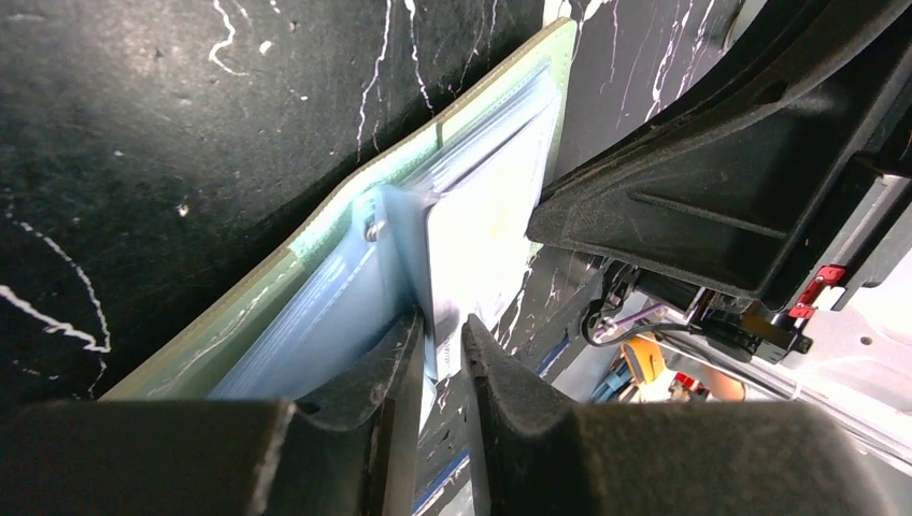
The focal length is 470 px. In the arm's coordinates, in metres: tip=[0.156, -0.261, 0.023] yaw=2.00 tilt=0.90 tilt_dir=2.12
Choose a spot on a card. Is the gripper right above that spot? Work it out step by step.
Card: at (484, 226)
Spot straight below the gripper: (418, 303)
Offset right in the picture ≈ 0.013 m
Offset up in the picture ≈ 0.033 m
Picture right, in the arm's axes = (cos(yaw), sin(yaw)) = (cos(2.00), sin(2.00)) = (-0.416, 0.909)
Picture up, in the arm's axes = (-sin(yaw), cos(yaw)) = (-0.909, -0.416)
Move = offset right × picture right + offset up × picture up = 0.013 × (-0.416, 0.909) + 0.033 × (-0.909, -0.416) = (-0.035, -0.002) m
Goal = tip + move = (0.156, -0.261) + (-0.035, -0.002) = (0.121, -0.263) m
Length of the move = √((-0.035)² + (-0.002)²) = 0.035 m
Lined up (within 0.02 m)? 0.035 ≥ 0.02, so no
